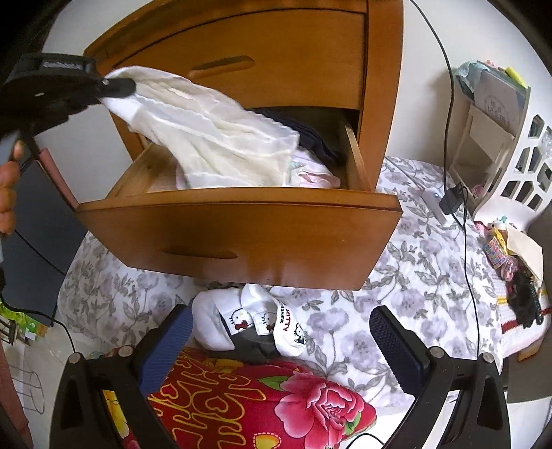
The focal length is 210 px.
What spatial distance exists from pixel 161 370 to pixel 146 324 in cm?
39.1

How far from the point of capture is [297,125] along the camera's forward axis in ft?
0.907

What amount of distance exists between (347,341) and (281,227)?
264 millimetres

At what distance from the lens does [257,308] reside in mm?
311

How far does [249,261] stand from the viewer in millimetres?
220

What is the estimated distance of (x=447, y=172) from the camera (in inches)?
22.67

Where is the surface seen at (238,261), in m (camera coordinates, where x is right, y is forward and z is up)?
(-0.040, 0.223, -0.039)

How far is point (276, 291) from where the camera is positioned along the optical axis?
1.249 ft

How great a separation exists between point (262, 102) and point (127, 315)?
19.70 inches

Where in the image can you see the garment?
[213,138]

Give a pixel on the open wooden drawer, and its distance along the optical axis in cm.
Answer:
(241, 238), 18.9 cm

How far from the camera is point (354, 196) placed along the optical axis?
14.6 cm

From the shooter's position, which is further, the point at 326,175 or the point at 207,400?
the point at 326,175

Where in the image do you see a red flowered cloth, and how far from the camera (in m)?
(257, 408), 0.147 m

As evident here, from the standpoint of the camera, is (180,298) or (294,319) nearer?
(294,319)

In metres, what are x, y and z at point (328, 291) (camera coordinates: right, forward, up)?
(0.097, 0.371, -0.122)

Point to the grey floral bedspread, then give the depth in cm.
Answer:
(414,262), 38.2 cm

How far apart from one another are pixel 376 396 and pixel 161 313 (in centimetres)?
43.7

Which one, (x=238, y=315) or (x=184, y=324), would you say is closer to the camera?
(x=184, y=324)

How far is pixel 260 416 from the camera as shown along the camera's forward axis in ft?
0.454

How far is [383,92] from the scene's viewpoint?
0.713 ft
